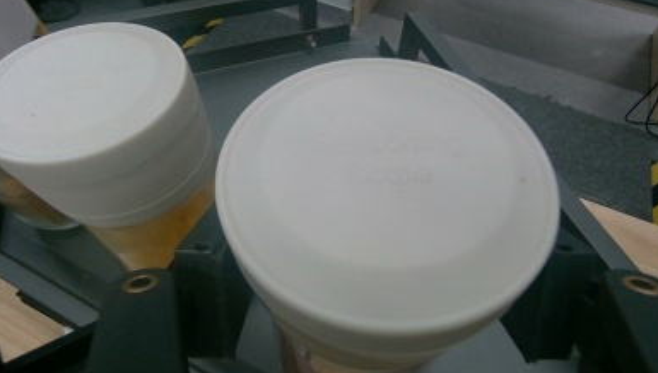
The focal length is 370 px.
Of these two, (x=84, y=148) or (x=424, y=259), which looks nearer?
(x=424, y=259)

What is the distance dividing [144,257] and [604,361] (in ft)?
0.382

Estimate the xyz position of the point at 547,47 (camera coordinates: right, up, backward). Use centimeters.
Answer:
(90.2, 57.4, -151.4)

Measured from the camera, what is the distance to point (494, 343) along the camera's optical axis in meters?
0.185

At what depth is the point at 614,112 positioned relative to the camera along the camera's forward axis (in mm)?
1306

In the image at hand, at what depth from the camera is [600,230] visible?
0.531ft

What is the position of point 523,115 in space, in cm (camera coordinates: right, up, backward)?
(68.4, 24.9, -129.4)

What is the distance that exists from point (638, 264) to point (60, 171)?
0.435 metres

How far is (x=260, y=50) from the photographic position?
0.296m

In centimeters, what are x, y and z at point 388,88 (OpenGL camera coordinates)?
(1.0, 1.6, -6.1)

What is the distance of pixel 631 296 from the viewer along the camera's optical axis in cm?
5.8

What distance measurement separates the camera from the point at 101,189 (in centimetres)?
9.3

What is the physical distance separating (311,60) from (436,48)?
108mm

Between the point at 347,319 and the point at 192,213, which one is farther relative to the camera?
the point at 192,213

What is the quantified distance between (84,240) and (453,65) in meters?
0.239

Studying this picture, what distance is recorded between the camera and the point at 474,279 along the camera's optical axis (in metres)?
0.045

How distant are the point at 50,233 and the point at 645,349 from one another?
26.2 cm

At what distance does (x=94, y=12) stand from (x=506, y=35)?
175.1cm

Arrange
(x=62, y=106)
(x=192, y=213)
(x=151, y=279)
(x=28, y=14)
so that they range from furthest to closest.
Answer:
(x=28, y=14) > (x=192, y=213) > (x=62, y=106) > (x=151, y=279)

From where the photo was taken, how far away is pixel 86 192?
0.093 m

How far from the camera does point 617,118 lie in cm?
128.8

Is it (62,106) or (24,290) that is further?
(24,290)

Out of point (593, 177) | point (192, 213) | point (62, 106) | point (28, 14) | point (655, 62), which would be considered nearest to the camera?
point (62, 106)
